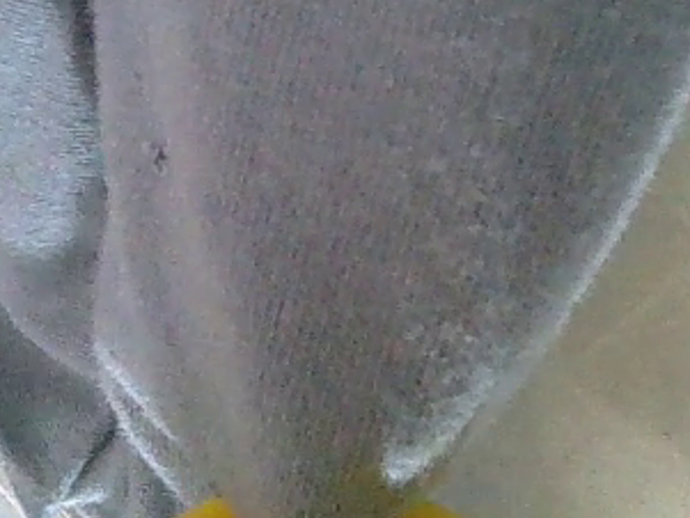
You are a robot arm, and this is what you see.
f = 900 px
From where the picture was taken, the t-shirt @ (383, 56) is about 7 cm away.
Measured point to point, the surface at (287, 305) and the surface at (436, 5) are 3 cm apart.
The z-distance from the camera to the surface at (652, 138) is 7 cm.
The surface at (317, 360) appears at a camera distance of 8 cm.
